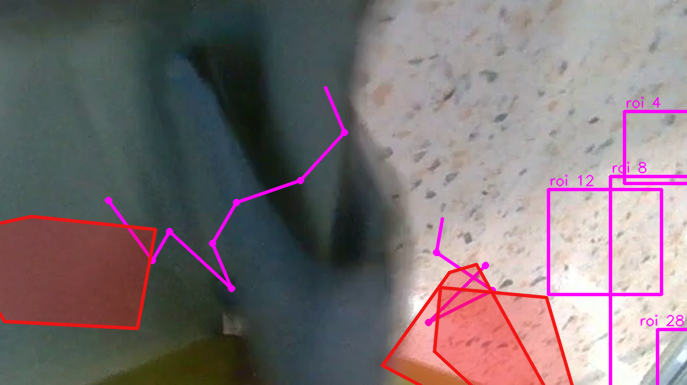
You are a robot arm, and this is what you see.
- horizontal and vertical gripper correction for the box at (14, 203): left 3.3cm, up 3.4cm
